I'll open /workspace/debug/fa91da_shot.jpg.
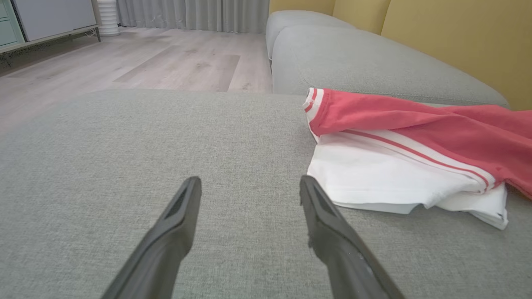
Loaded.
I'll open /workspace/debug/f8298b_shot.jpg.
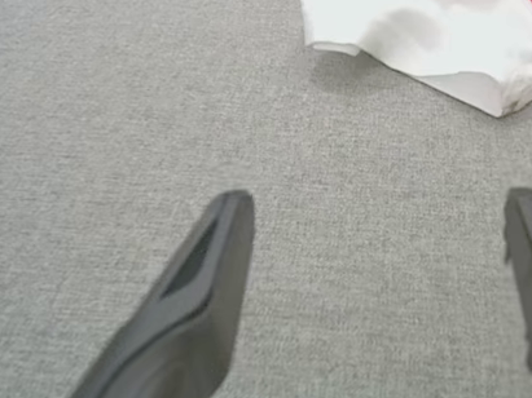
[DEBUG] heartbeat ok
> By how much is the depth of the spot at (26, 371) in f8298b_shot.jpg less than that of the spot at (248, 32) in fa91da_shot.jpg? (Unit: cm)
328.3 cm
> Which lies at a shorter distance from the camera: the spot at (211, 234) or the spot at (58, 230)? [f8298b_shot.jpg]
the spot at (211, 234)
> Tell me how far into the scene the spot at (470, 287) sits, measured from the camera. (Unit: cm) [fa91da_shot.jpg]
15.6 cm
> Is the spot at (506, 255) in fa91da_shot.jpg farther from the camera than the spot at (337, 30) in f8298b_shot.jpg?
nope
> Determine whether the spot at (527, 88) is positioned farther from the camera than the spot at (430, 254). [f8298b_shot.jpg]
yep
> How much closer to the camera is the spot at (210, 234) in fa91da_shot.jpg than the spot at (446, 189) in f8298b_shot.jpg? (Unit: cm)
4.5 cm
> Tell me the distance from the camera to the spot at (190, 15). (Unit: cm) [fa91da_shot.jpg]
334.7 cm
